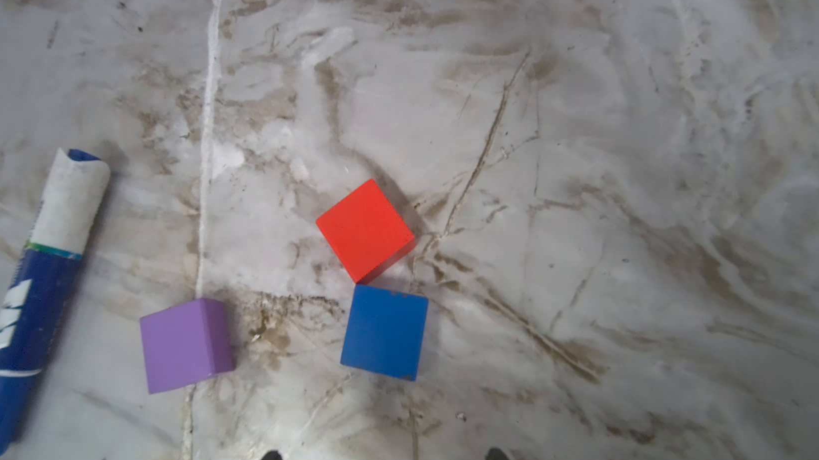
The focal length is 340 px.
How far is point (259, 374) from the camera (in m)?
0.146
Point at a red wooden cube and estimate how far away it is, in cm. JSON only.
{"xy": [365, 230], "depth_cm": 13.6}
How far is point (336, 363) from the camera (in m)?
0.143
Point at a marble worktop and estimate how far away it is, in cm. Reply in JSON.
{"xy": [639, 239], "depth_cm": 13.8}
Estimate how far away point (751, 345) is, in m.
0.128
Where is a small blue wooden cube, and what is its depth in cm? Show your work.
Location: (384, 332)
Opposite edges: (347, 325), (423, 340)
Span in pixels = √((423 − 347)² + (340 − 325)²) = 77 px
True span ≈ 2.9 cm
Distance = focal length × true span / span in pixels = 340 × 2.9 / 77 = 12.8 cm
